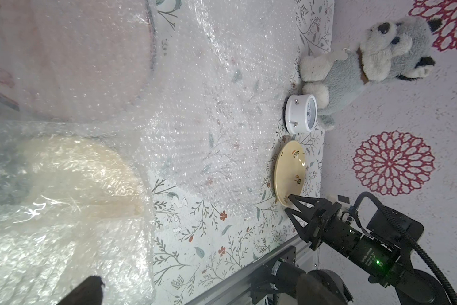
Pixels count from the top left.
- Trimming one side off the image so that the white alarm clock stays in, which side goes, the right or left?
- Left.
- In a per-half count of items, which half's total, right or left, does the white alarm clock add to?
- Right.
